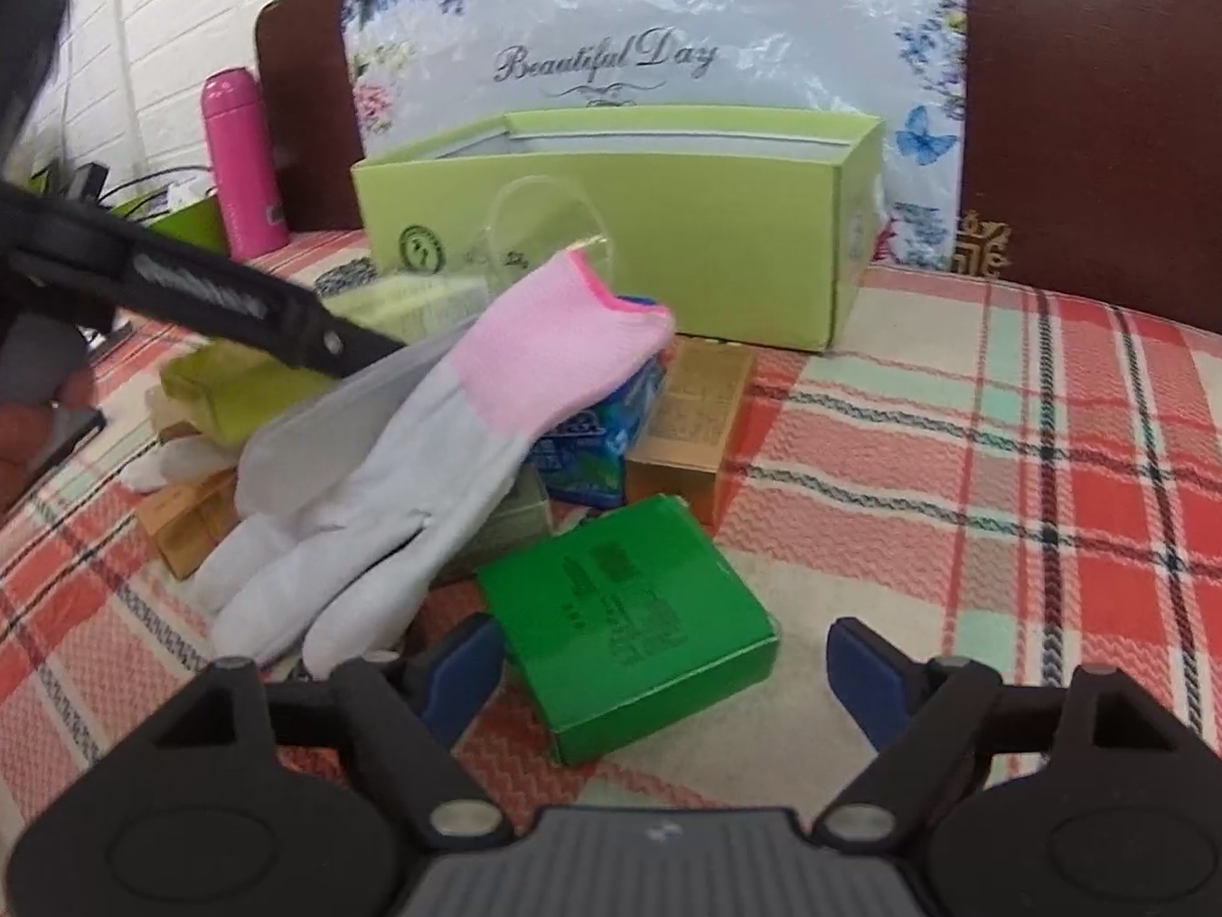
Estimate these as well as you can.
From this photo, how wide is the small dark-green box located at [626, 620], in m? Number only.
0.062
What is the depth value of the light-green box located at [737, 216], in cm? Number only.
26.9
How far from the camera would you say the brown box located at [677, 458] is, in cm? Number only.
21.3
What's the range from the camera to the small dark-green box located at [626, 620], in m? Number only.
0.167
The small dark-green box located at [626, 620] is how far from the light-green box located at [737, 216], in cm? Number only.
18.1
